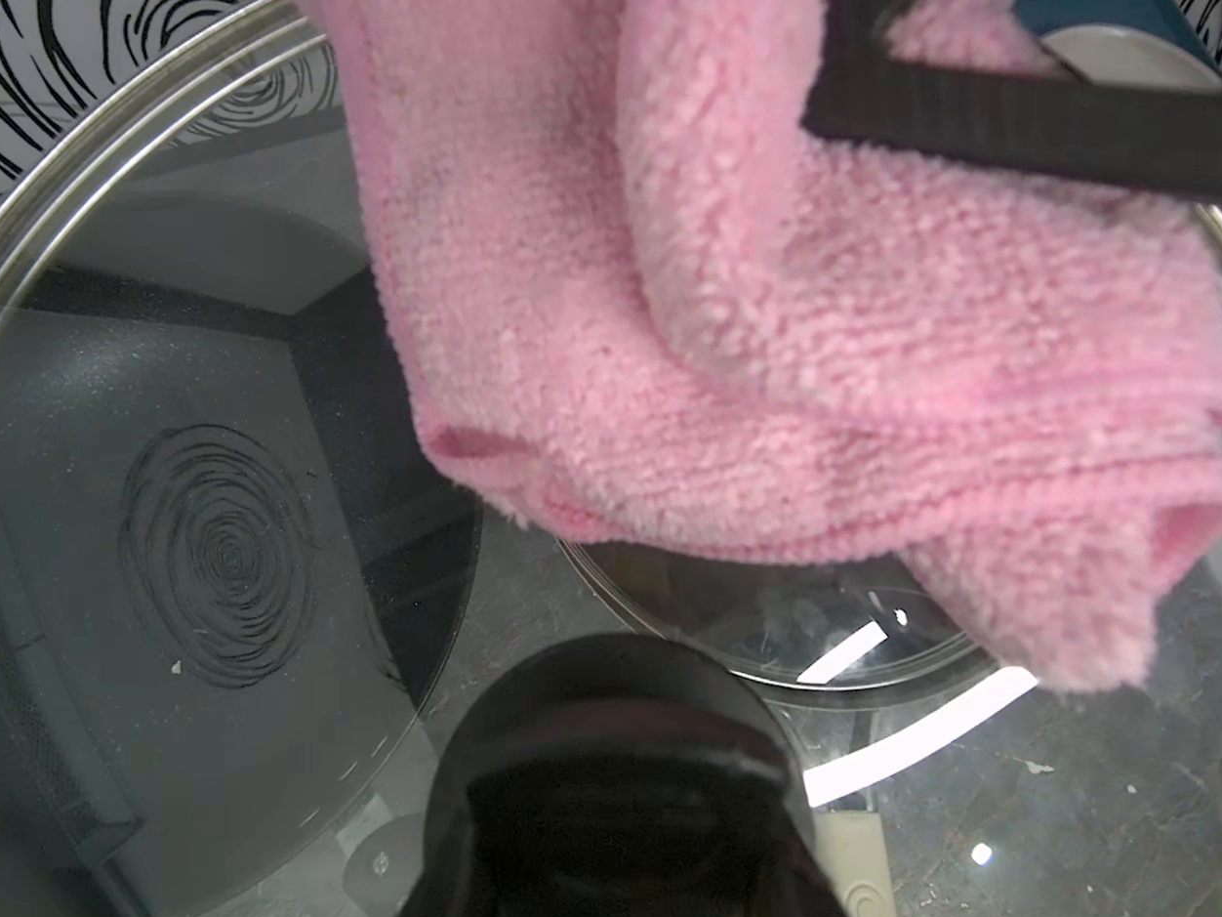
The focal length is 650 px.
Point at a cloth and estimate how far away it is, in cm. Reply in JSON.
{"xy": [751, 342], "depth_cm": 7.2}
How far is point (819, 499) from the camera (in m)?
0.079
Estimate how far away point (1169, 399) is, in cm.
7.5
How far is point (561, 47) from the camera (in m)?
0.085
